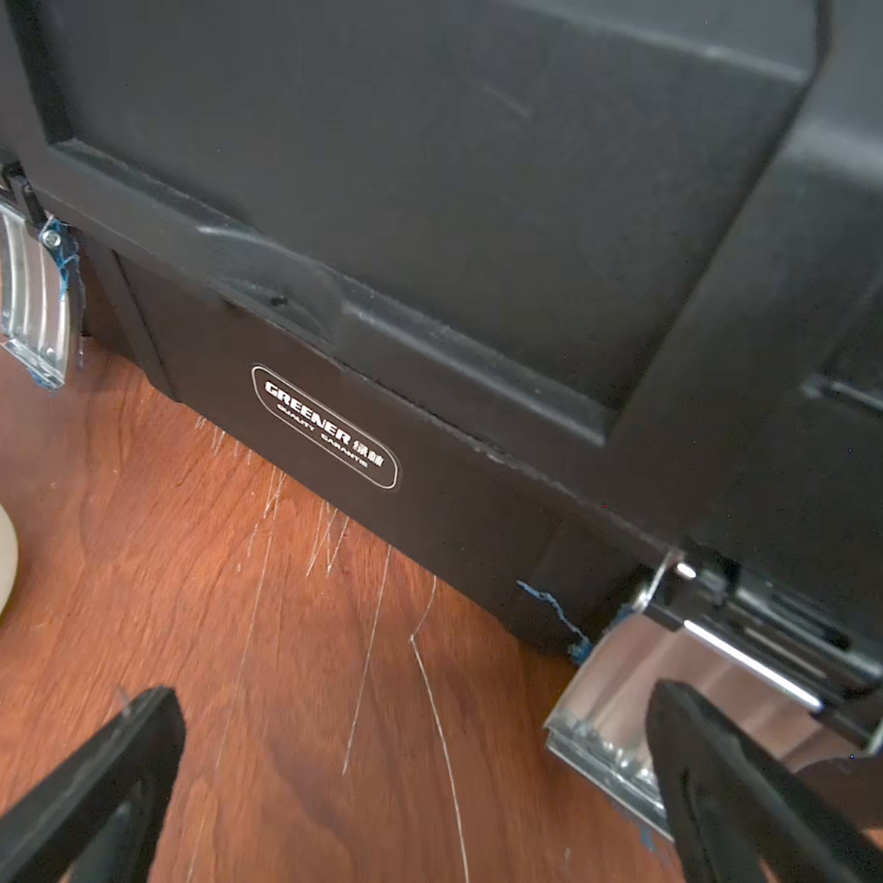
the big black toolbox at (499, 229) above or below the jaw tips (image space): above
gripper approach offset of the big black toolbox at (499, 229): 2.6 centimetres
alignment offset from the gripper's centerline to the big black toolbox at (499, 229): 1.3 centimetres right; 7.9 centimetres up
